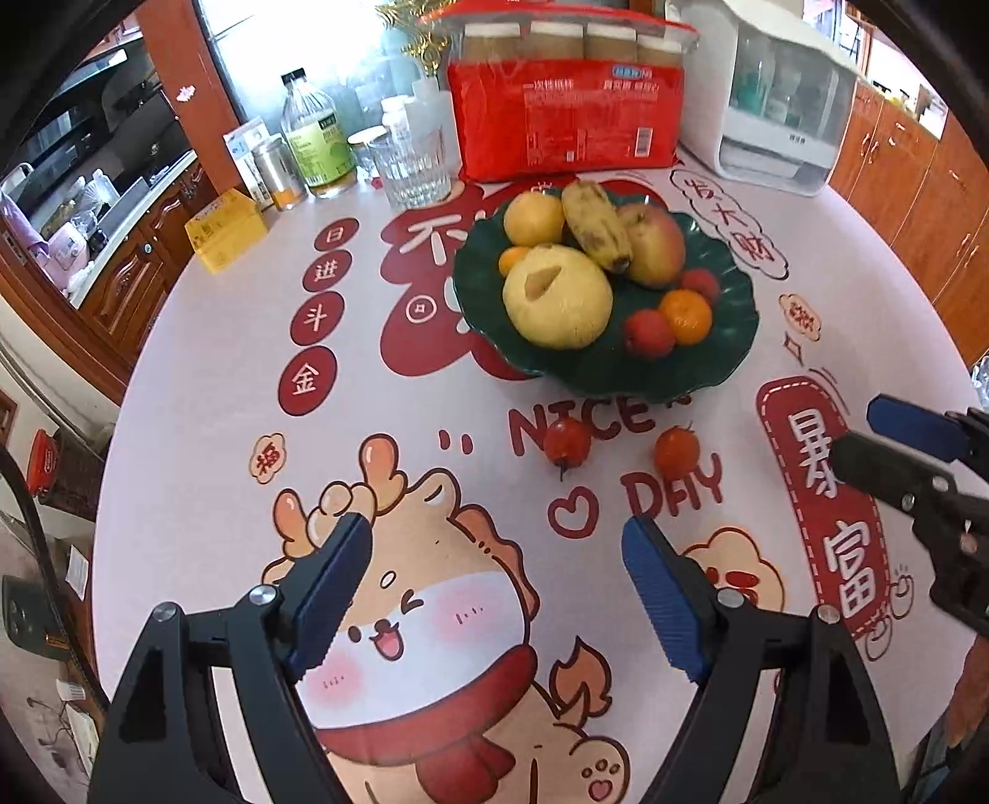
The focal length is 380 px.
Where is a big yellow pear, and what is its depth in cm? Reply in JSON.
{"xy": [557, 297], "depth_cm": 20.7}
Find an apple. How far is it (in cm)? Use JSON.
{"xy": [656, 245], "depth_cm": 22.4}
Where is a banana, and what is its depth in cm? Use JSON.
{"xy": [597, 226], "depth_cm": 20.7}
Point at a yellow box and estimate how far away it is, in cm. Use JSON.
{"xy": [226, 232], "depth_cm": 35.2}
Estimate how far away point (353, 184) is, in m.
0.419
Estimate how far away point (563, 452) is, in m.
0.203
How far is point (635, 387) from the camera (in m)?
0.213
